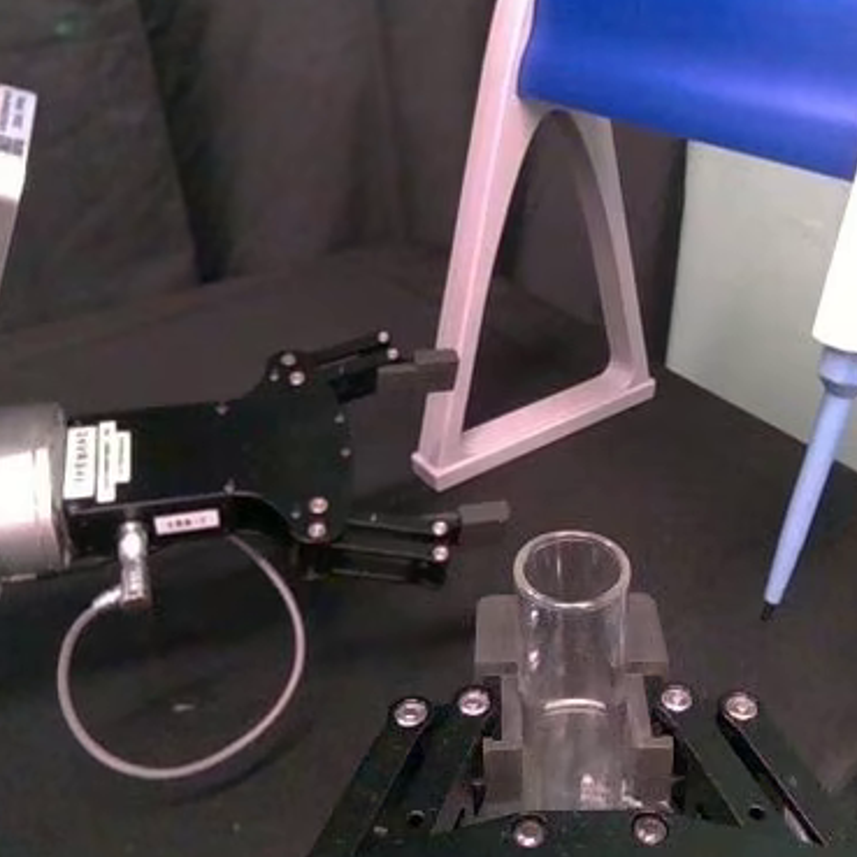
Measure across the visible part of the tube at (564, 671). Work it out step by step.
Real span: about 1.6 cm
Opposite edges: (519, 671), (623, 671)
Span in the image = 623 - 519 = 104 px
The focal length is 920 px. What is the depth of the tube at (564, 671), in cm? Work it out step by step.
Distance = focal length * real span / span in the image = 920 * 1.6 / 104 = 14.2 cm
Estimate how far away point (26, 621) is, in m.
0.413
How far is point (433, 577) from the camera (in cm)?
32.4
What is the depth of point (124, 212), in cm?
70.0
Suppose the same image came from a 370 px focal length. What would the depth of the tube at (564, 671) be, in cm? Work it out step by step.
Distance = focal length * real span / span in the image = 370 * 1.6 / 104 = 5.7 cm
